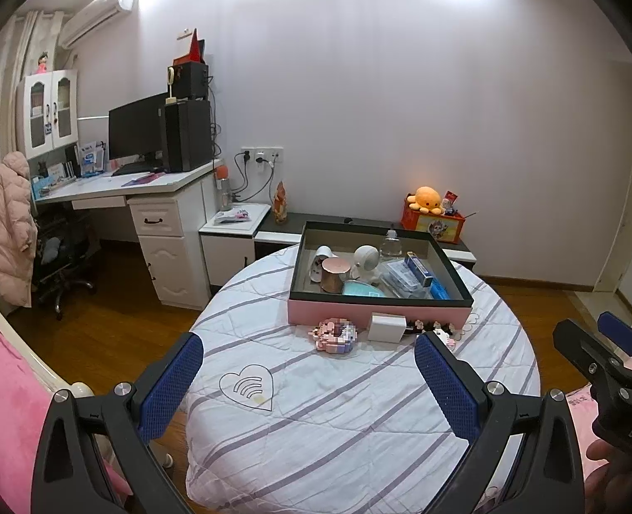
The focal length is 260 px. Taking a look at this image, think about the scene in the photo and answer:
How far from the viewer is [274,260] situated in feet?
1.65

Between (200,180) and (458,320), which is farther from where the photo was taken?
(200,180)

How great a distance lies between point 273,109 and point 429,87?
2.911ft

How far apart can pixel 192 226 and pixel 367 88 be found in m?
1.16

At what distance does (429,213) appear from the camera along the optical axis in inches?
49.15

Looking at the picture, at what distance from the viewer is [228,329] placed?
339mm

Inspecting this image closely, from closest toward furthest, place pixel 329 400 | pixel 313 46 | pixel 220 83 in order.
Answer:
1. pixel 329 400
2. pixel 313 46
3. pixel 220 83

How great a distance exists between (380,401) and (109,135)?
6.411 ft

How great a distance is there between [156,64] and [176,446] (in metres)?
2.07

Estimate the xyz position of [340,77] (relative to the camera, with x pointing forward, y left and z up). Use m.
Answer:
(1.130, -0.142, 0.961)

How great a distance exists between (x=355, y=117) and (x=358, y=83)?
19.7 cm

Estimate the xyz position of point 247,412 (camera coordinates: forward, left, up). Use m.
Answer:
(0.236, 0.073, -0.170)

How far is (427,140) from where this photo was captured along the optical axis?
126.4 centimetres

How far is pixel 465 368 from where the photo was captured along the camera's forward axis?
0.07 metres

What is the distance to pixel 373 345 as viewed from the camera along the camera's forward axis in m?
0.34

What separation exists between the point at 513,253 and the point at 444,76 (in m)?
1.36

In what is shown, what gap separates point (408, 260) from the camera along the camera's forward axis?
445 millimetres

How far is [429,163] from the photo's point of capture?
133.1 cm

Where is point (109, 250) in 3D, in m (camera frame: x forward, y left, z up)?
(1.778, 1.870, 0.069)

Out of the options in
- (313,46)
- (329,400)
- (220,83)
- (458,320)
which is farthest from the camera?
(220,83)

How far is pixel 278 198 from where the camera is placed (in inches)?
52.22

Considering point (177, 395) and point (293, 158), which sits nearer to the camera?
point (177, 395)

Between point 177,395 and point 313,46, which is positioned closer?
point 177,395
